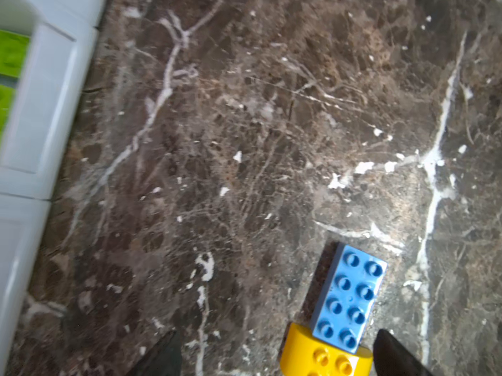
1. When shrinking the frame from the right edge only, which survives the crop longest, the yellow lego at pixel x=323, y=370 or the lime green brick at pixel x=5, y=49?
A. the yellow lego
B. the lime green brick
B
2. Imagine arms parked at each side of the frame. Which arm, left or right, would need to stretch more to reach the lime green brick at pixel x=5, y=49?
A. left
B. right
B
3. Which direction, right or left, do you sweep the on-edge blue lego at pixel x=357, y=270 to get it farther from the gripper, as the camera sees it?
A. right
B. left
A
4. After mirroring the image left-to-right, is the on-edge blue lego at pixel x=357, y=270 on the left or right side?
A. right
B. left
B
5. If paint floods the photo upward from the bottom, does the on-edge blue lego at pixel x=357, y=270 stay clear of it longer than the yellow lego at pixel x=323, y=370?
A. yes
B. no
A
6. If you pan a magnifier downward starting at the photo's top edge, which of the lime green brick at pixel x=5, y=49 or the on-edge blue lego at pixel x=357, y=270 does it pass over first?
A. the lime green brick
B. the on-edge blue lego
A
